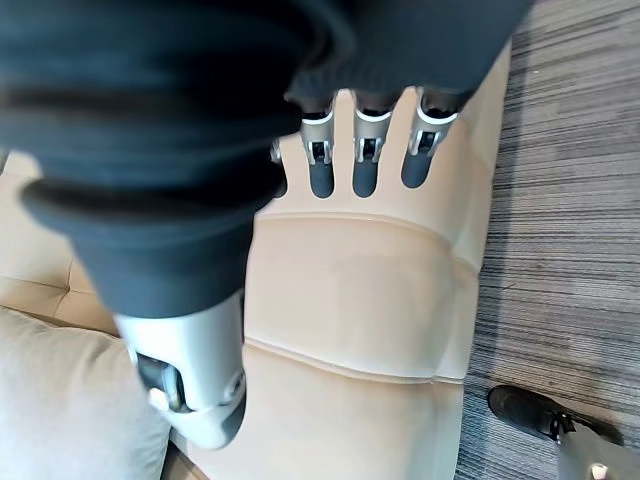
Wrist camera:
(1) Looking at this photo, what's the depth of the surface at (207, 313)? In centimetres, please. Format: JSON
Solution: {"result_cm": 6.1}
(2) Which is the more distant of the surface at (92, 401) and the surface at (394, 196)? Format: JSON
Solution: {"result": "surface at (92, 401)"}
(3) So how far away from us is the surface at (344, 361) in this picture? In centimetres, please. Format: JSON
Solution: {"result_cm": 35.2}
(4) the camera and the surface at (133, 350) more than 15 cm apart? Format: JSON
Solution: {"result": false}
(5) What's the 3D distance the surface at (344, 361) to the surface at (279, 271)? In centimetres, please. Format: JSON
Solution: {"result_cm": 14.7}
